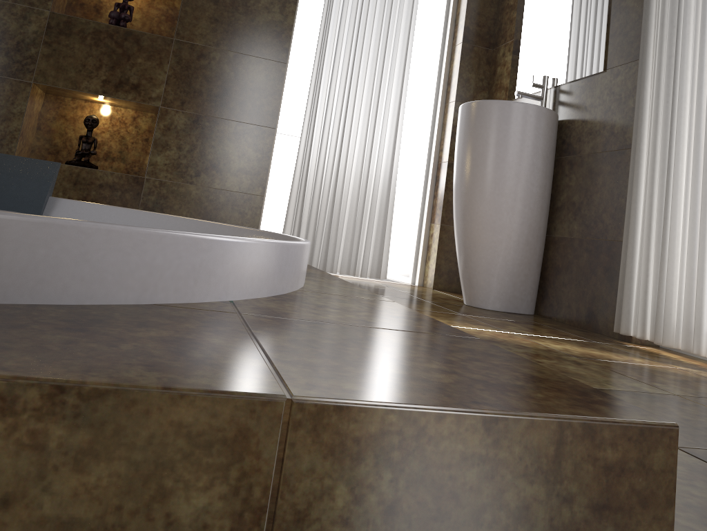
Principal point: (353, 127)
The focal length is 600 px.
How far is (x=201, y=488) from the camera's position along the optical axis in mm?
387

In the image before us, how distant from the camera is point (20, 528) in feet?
1.17

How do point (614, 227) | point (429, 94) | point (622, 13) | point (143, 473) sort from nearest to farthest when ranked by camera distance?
1. point (143, 473)
2. point (614, 227)
3. point (622, 13)
4. point (429, 94)

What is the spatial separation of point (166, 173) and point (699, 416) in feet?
8.00

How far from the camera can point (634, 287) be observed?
2.10 metres

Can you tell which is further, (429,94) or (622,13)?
(429,94)

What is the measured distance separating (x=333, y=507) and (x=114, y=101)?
9.49 feet

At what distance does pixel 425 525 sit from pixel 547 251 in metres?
2.43

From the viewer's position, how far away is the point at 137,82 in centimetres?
296

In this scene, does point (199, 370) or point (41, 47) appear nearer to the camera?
point (199, 370)

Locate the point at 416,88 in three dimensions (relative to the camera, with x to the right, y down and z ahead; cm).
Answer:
(41, -26, 389)

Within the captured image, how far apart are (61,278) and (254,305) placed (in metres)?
0.27

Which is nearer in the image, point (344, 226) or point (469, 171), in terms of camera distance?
point (469, 171)

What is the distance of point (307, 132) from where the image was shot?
3.13 meters

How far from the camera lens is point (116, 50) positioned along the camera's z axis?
2953mm

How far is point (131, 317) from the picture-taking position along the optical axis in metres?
0.60

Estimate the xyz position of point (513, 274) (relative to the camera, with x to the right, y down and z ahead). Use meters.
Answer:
(0.69, 0.63, 2.56)

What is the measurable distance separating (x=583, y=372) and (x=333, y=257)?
5.91ft

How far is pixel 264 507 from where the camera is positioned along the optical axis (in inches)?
15.6

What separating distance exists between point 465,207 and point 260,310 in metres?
1.96

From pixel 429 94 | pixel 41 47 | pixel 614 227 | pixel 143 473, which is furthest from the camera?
pixel 429 94

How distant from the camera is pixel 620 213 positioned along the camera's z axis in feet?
7.54

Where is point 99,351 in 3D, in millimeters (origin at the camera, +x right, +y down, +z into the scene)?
(-193, 170, 453)
